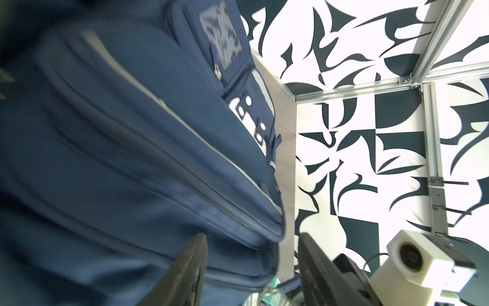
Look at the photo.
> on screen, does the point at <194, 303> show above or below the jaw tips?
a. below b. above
a
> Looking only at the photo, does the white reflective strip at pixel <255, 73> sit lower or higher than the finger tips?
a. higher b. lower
a
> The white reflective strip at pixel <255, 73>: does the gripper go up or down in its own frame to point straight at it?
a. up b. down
a
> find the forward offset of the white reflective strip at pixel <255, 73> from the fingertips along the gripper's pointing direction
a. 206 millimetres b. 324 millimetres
b
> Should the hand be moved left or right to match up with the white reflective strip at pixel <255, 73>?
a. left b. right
b
